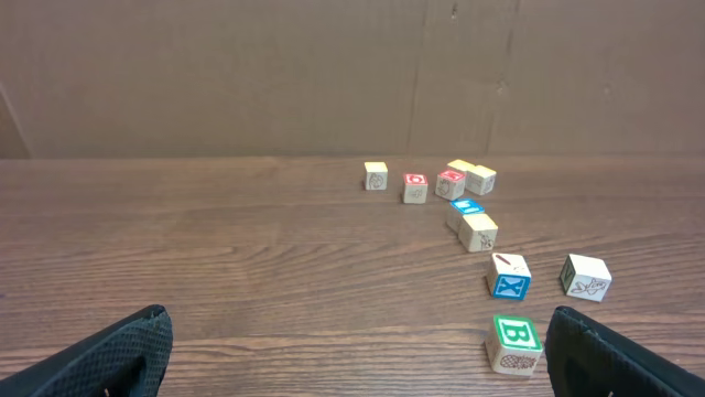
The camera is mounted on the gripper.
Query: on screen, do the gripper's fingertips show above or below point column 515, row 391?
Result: above
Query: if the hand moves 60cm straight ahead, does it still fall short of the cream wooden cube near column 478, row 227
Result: nope
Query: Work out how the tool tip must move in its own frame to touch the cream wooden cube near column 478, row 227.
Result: 13.4cm right, 12.5cm down, 26.3cm forward
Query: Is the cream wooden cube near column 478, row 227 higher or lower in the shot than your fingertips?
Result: higher
